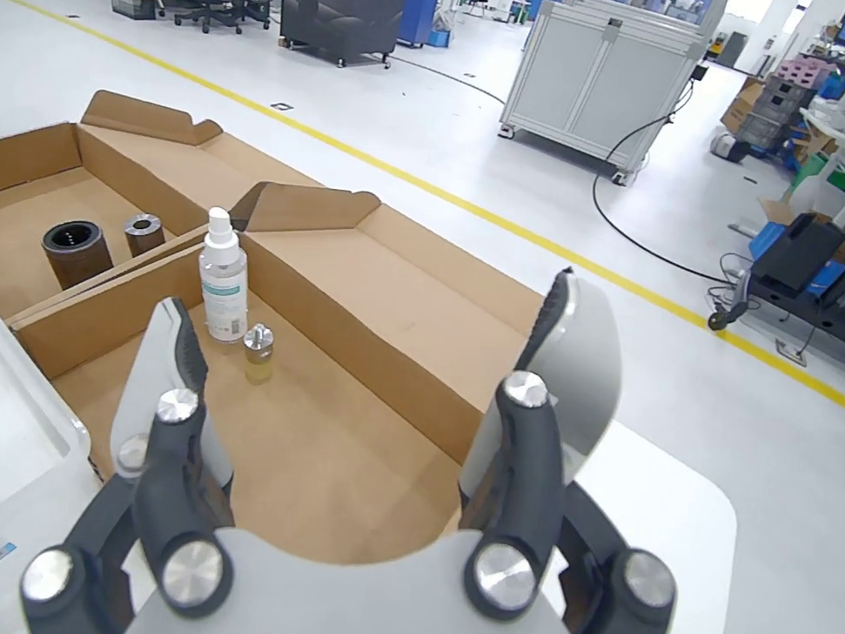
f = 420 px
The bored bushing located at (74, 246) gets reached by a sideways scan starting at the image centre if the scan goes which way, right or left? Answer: left
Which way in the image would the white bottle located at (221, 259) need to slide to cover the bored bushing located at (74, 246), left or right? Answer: left
